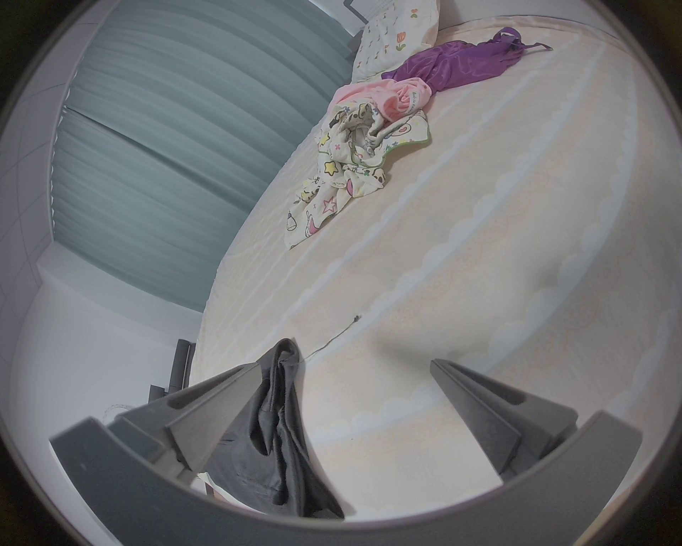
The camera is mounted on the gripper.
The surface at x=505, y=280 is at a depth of 9 cm.
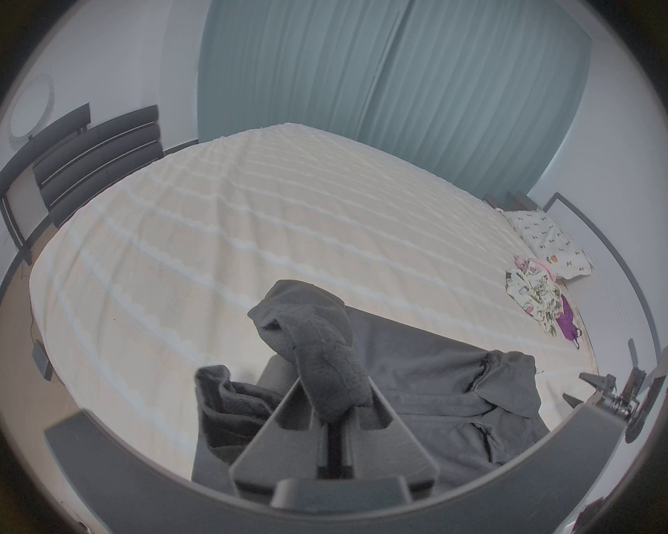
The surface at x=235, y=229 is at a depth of 25 cm.
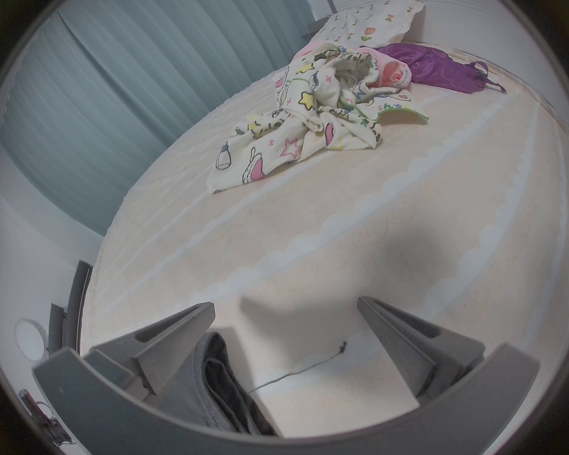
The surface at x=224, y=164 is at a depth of 18 cm.
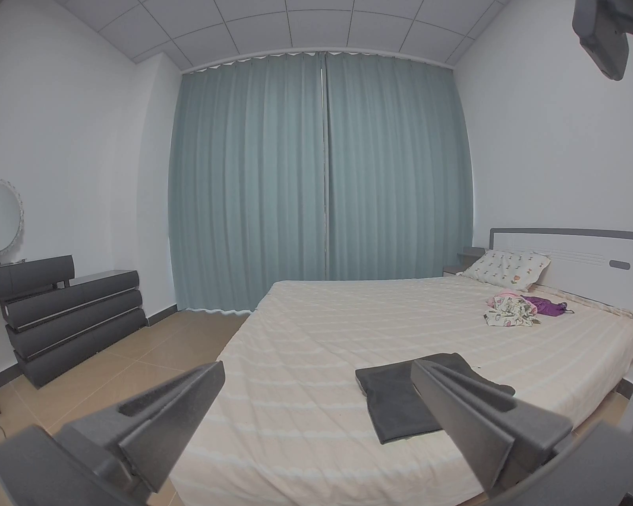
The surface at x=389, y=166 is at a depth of 189 cm.
